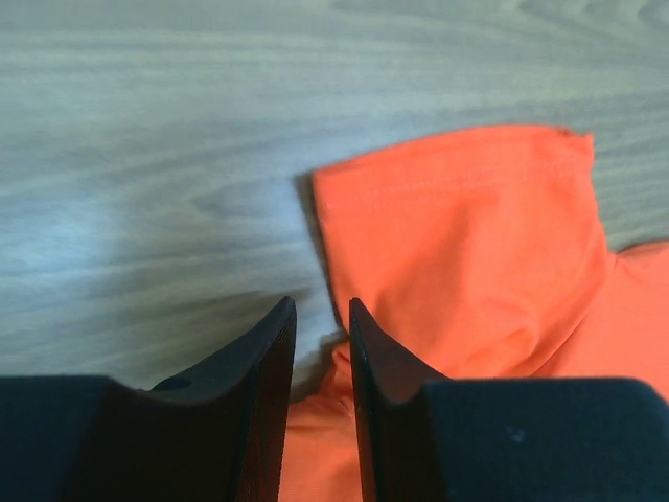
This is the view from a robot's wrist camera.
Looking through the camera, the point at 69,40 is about 0.125 m away.
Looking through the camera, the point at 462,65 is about 0.185 m away.
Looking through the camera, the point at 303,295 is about 0.166 m away.
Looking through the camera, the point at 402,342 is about 0.176 m away.
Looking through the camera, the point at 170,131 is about 0.140 m away.
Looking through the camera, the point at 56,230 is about 0.129 m away.
